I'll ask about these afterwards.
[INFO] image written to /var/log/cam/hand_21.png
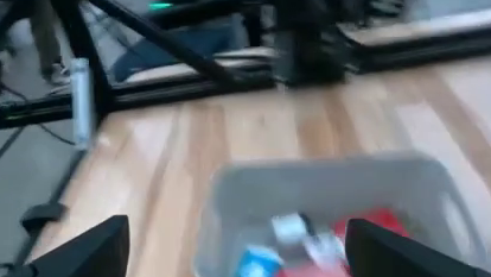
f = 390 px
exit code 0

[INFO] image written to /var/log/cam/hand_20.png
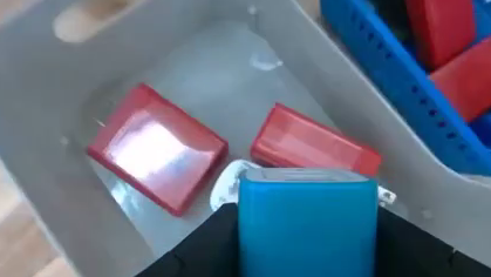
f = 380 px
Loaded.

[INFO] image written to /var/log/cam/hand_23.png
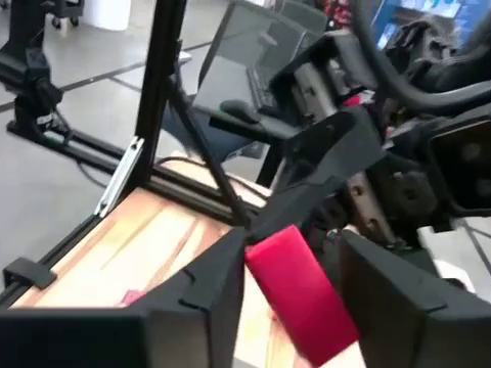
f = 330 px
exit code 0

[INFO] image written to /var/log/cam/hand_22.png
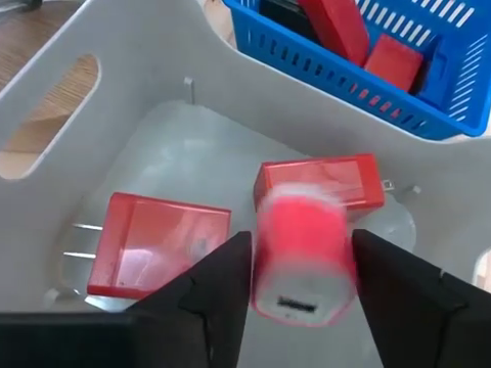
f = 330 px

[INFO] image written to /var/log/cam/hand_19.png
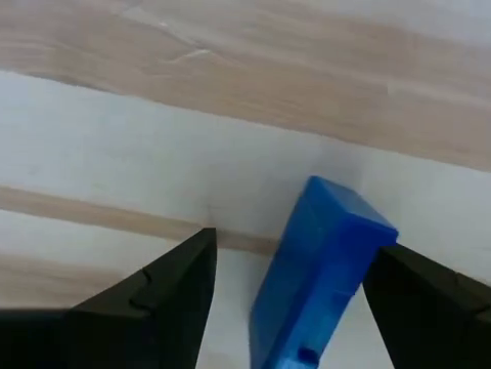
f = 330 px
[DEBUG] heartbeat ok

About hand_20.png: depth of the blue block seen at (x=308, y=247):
8.5 cm
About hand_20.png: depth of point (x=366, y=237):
8.3 cm
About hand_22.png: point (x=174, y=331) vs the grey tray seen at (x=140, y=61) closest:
point (x=174, y=331)
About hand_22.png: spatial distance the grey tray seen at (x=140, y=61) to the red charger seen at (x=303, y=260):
12.3 cm
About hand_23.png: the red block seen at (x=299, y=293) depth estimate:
8.7 cm
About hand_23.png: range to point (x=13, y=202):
179.7 cm
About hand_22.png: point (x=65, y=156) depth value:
14.2 cm
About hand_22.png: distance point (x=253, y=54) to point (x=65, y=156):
11.5 cm
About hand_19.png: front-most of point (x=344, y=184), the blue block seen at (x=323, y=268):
the blue block seen at (x=323, y=268)
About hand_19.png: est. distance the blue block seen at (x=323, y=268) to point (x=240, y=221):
3.3 cm
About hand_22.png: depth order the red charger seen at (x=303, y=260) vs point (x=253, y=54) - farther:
point (x=253, y=54)
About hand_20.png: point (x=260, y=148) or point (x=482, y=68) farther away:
point (x=482, y=68)
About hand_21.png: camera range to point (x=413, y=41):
69.2 cm
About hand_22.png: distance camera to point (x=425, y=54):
23.3 cm
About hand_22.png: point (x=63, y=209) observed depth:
14.8 cm
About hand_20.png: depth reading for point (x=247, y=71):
23.2 cm
